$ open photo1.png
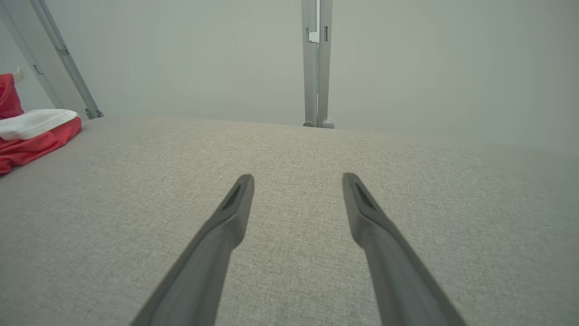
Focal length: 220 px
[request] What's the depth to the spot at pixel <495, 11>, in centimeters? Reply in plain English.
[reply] From the look of it, the spot at pixel <495, 11> is 42.9 cm from the camera.
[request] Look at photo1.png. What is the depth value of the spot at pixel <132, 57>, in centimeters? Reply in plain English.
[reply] Seen from the camera, the spot at pixel <132, 57> lies at a depth of 72.6 cm.
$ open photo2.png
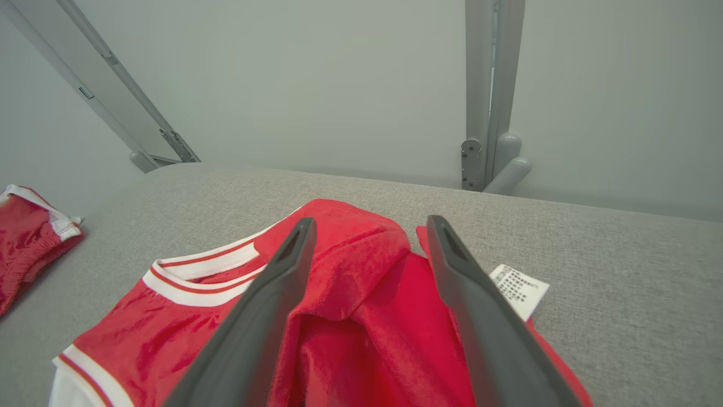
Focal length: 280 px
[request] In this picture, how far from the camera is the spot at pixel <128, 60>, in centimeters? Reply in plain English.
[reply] Seen from the camera, the spot at pixel <128, 60> lies at a depth of 69.9 cm.
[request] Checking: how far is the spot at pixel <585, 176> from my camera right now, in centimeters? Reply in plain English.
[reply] From the look of it, the spot at pixel <585, 176> is 42.8 cm from the camera.
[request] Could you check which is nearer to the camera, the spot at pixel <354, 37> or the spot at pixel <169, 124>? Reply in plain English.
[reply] Depth-wise, of the spot at pixel <354, 37> and the spot at pixel <169, 124>, the nearer is the spot at pixel <354, 37>.
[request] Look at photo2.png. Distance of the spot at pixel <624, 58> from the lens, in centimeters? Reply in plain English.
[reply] The spot at pixel <624, 58> has a depth from the camera of 31.6 cm.
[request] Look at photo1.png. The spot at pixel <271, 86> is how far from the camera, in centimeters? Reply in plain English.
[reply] Relative to the camera, the spot at pixel <271, 86> sits at a depth of 65.8 cm.
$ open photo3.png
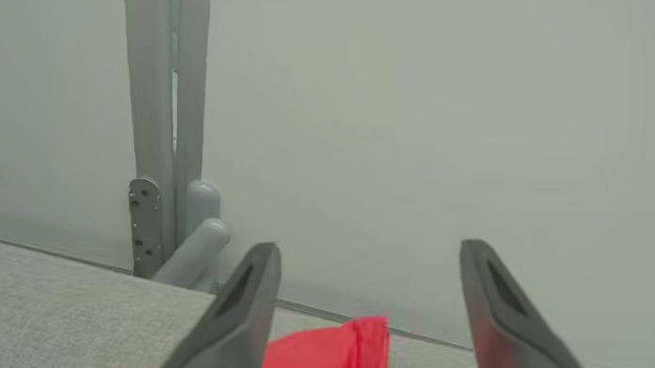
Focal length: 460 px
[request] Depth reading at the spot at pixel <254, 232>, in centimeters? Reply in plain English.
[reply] The spot at pixel <254, 232> is at a depth of 53.7 cm.
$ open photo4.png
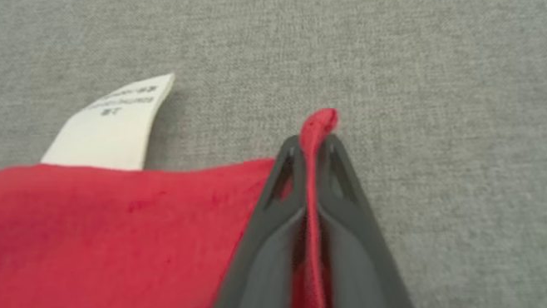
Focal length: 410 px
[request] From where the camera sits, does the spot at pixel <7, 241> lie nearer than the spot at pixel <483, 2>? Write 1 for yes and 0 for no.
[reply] 1
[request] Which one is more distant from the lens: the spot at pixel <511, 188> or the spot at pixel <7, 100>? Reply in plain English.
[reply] Comparing the spot at pixel <511, 188> with the spot at pixel <7, 100>, the object at greater depth is the spot at pixel <7, 100>.
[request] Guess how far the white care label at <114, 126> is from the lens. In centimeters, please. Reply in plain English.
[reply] The estimated depth of the white care label at <114, 126> from the camera is 11.2 cm.
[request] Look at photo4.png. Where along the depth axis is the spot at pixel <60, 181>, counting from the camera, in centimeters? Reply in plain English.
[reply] The estimated depth of the spot at pixel <60, 181> from the camera is 10.4 cm.
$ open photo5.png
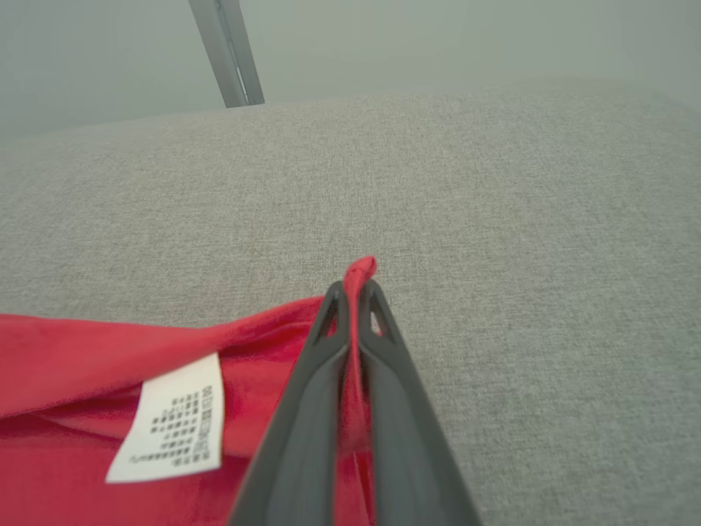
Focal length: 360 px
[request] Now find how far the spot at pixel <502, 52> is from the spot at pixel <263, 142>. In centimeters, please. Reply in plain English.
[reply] The straight-line distance between the spot at pixel <263, 142> and the spot at pixel <502, 52> is 47.7 cm.
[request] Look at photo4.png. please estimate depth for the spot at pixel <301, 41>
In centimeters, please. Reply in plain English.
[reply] The spot at pixel <301, 41> lies at roughly 12.7 cm from the camera.
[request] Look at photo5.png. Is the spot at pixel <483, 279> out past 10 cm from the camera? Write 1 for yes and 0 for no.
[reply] 1
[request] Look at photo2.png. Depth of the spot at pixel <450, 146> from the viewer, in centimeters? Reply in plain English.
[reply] The spot at pixel <450, 146> is at a depth of 50.5 cm.
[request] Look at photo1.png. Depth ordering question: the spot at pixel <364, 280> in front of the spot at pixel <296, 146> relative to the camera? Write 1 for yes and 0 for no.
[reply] 1
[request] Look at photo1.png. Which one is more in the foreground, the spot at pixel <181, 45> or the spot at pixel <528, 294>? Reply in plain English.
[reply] Of the two, the spot at pixel <181, 45> and the spot at pixel <528, 294>, the one nearest the camera is the spot at pixel <528, 294>.
